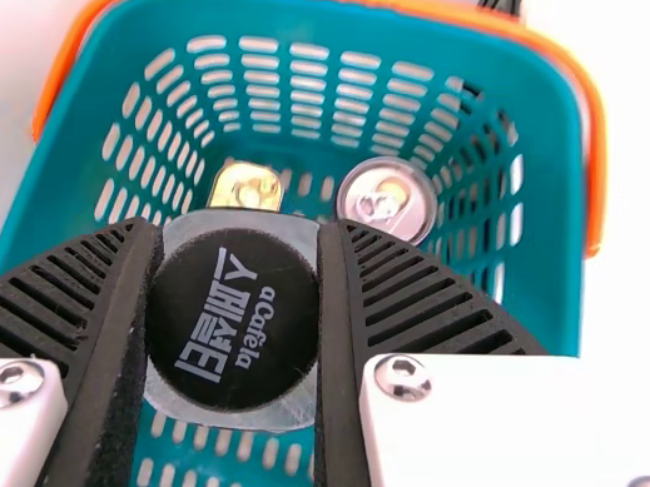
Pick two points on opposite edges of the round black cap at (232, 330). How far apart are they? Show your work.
Physical size: about 3.7 cm
Opposite edges: (232, 228), (232, 410)
Size in pixels = 410 - 228 = 182 px
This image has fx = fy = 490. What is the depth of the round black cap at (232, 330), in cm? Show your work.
Distance from the camera = focal length * physical size / size in pixels = 490 * 3.7 / 182 = 10.0 cm
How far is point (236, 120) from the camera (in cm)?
41.3
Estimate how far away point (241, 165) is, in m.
0.393
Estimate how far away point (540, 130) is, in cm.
25.2
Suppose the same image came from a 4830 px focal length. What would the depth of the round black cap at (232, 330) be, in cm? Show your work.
Distance from the camera = focal length * physical size / size in pixels = 4830 * 3.7 / 182 = 98.2 cm
